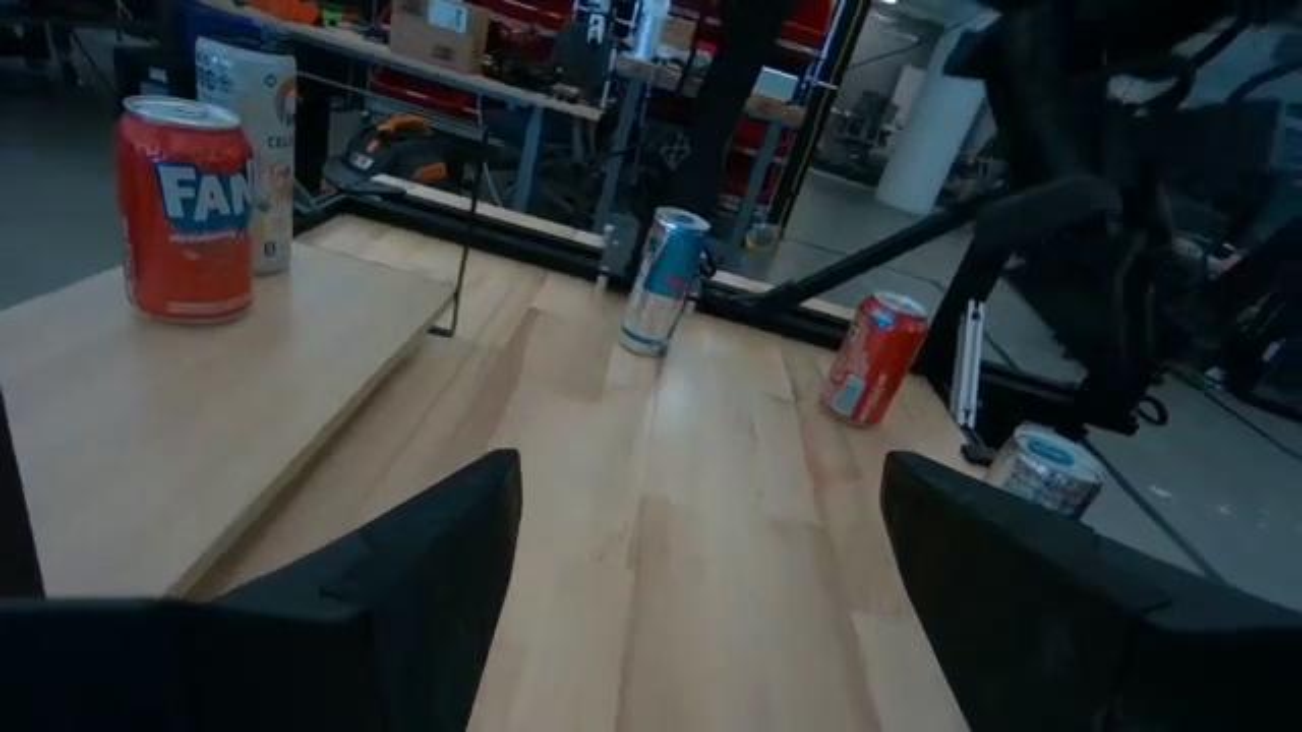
Need the red can near [184, 145]'s length.
Answer:
5.0 in
